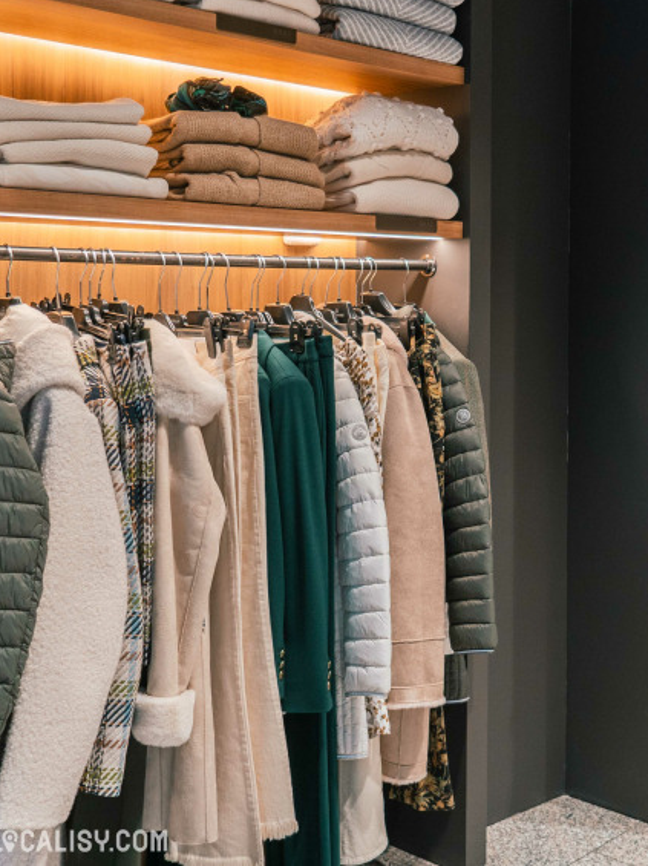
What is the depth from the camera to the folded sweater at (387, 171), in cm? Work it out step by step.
Opposite edges: (323, 172), (450, 165)
True size across the line of sight ≈ 30.3 cm
Size in pixels = √((450 - 323)² + (172 - 165)²) = 127 px
Focal length ≈ 1110 px
Depth = focal length × true size / size in pixels = 1110 × 30.3 / 127 = 264.8 cm
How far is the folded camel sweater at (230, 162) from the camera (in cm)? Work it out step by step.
Opposite edges: (160, 156), (324, 174)
True size across the line of sight ≈ 35.3 cm
Size in pixels = √((324 - 160)² + (174 - 156)²) = 165 px
Depth = focal length × true size / size in pixels = 1110 × 35.3 / 165 = 237.5 cm
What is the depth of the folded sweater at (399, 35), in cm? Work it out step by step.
Opposite edges: (320, 18), (462, 53)
True size across the line of sight ≈ 34.5 cm
Size in pixels = √((462 - 320)² + (53 - 18)²) = 146 px
Depth = focal length × true size / size in pixels = 1110 × 34.5 / 146 = 262.3 cm
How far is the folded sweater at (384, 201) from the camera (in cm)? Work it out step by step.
Opposite edges: (327, 194), (459, 205)
True size across the line of sight ≈ 31.4 cm
Size in pixels = √((459 - 327)² + (205 - 194)²) = 132 px
Depth = focal length × true size / size in pixels = 1110 × 31.4 / 132 = 264.0 cm
